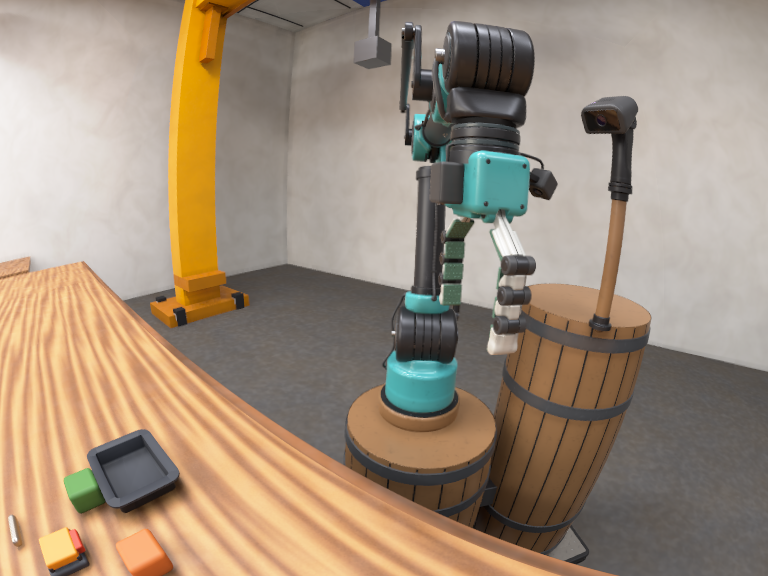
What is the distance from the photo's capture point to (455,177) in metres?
0.285

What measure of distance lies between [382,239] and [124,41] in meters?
4.320

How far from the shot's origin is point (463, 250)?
0.385 metres

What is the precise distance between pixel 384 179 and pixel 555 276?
7.876ft

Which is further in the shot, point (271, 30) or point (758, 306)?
point (271, 30)

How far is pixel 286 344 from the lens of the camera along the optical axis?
9.368ft

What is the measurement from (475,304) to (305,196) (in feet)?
10.018

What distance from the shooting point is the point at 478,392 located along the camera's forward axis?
224.7 cm

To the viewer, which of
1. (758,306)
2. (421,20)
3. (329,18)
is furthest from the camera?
(329,18)

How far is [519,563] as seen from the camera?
0.362 meters

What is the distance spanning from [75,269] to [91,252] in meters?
1.872

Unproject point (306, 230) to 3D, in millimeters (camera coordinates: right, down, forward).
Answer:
(-1209, -897, 5434)

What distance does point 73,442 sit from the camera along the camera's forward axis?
479 mm

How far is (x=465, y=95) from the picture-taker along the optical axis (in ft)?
0.876

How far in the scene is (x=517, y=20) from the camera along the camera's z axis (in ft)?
9.719

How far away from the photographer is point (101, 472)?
15.83 inches

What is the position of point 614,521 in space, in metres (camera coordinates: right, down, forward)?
(1.018, 1.031, 1.106)

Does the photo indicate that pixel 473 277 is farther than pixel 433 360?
Yes

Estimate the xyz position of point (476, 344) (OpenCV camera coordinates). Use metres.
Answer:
(0.801, 0.489, 2.997)

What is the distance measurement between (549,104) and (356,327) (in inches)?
117.69

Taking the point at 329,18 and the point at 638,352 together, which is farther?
the point at 329,18

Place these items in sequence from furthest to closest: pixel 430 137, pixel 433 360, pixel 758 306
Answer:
1. pixel 758 306
2. pixel 433 360
3. pixel 430 137

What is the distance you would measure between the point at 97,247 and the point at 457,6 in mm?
5143
